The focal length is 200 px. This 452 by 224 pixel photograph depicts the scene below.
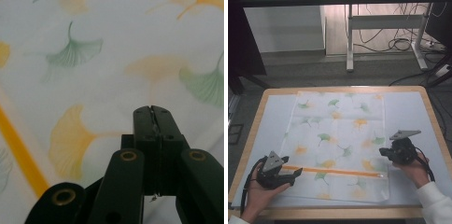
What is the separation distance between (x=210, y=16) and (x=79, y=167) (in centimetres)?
18.1

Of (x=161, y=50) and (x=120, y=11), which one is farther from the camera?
(x=120, y=11)

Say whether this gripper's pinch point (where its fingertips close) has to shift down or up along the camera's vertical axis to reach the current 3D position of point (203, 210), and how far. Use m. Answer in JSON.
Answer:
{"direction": "down", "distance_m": 0.019}

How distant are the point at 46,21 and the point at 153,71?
140mm

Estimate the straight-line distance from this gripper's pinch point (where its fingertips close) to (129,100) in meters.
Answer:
0.052

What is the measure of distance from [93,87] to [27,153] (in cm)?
7.2

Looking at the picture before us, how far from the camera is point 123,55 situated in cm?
18.3

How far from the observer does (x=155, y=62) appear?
0.172 meters

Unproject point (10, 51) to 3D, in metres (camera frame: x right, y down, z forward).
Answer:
(-0.102, -0.062, 0.218)

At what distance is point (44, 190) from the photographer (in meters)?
0.142

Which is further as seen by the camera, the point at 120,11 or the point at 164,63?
the point at 120,11

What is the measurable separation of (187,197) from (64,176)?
0.326 feet

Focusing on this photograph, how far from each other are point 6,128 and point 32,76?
52 mm

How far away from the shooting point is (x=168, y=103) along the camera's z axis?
151mm

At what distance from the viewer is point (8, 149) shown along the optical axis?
0.163 metres

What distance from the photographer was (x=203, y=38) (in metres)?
0.174

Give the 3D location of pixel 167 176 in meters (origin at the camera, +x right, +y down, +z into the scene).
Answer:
(0.021, 0.024, 0.074)

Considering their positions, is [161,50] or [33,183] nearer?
[33,183]

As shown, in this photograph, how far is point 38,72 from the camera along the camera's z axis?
195 mm

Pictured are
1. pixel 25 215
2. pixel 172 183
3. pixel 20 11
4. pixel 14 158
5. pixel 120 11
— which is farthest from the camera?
pixel 20 11

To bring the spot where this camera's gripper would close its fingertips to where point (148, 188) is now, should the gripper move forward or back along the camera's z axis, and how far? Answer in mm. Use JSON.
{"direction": "back", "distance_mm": 35}

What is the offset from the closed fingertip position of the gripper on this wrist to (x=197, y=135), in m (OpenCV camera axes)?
(0.039, 0.010, 0.025)

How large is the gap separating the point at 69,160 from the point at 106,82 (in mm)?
69

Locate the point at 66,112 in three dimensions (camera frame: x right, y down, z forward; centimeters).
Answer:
(-3.5, 0.0, 16.7)

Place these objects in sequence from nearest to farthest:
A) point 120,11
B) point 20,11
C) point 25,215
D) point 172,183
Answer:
point 172,183
point 25,215
point 120,11
point 20,11

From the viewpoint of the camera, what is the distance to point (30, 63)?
204 millimetres

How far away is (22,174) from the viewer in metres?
0.151
